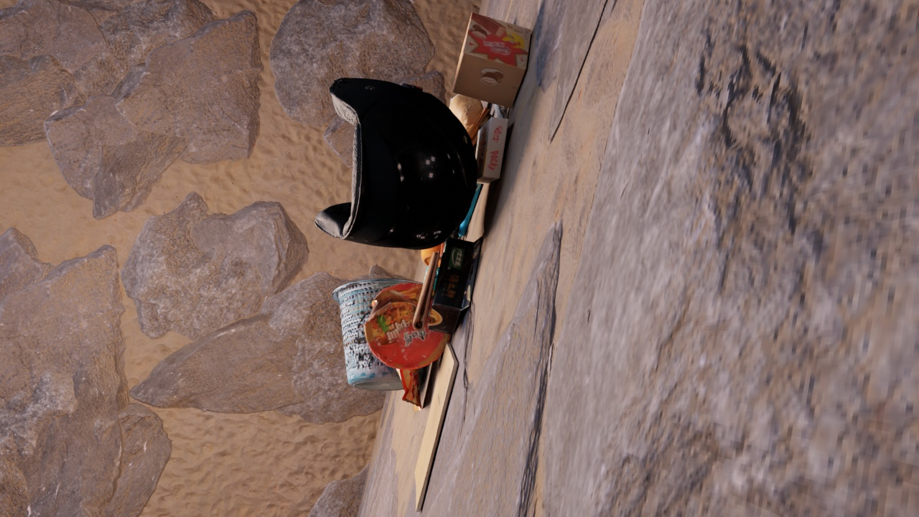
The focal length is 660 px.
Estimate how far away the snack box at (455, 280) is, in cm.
97.3
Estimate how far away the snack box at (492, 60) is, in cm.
96.2
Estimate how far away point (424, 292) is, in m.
0.96
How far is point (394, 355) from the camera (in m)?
1.15
